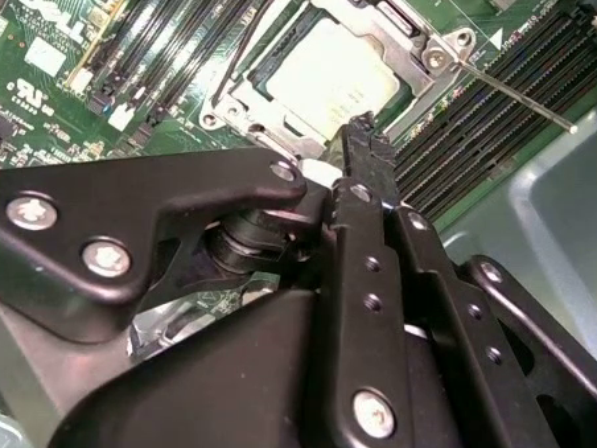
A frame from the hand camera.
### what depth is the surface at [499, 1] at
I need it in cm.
18

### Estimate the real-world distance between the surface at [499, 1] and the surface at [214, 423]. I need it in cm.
18

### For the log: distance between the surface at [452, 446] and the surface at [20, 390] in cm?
6

